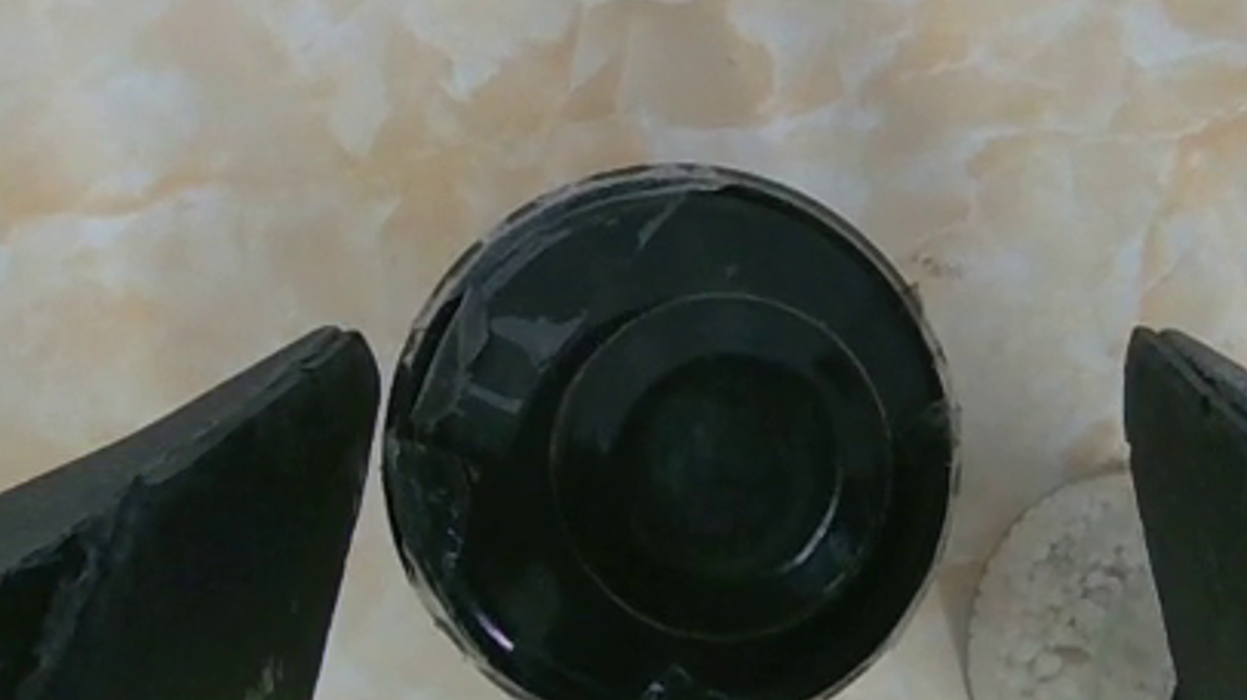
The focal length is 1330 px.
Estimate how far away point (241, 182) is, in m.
0.237
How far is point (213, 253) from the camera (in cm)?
23.4
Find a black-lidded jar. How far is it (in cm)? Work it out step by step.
Position in the image: (671, 419)
Opposite edges: (470, 250), (876, 656)
Size in pixels = √((876 − 470)² + (656 − 250)²) = 574 px
Actual size ≈ 5.5 cm
Distance from the camera = focal length × actual size / size in pixels = 1330 × 5.5 / 574 = 12.7 cm
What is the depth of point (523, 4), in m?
0.245
